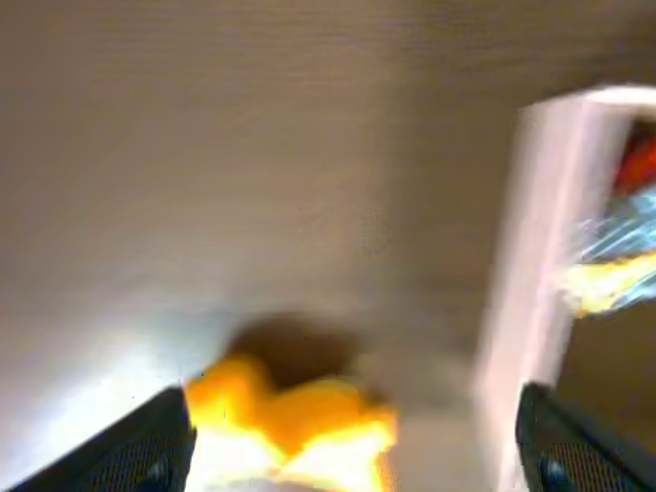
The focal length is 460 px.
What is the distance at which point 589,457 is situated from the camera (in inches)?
2.62

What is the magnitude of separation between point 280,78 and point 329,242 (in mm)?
106

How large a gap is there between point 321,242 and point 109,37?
0.608ft

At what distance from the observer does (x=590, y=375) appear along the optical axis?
289 mm

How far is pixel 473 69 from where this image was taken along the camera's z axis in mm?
261

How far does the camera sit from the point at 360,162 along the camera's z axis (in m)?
0.28

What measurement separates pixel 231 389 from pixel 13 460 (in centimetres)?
23.1

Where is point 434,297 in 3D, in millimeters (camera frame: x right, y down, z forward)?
(71, 34, 296)

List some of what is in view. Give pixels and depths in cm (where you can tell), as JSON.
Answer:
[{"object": "container", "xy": [542, 276]}, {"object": "yellow toy", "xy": [283, 414], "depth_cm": 29.6}]

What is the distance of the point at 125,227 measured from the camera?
32.2 centimetres

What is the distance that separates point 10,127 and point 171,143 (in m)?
0.11

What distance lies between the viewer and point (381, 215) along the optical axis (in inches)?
11.42

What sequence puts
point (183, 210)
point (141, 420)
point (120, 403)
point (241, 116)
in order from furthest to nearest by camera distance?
point (120, 403), point (183, 210), point (241, 116), point (141, 420)

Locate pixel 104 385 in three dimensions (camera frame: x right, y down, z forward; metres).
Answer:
(-0.170, 0.106, 0.356)

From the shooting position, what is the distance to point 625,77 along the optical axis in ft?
0.81

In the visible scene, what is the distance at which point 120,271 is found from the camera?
1.086 feet

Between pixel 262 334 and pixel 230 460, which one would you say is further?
pixel 262 334
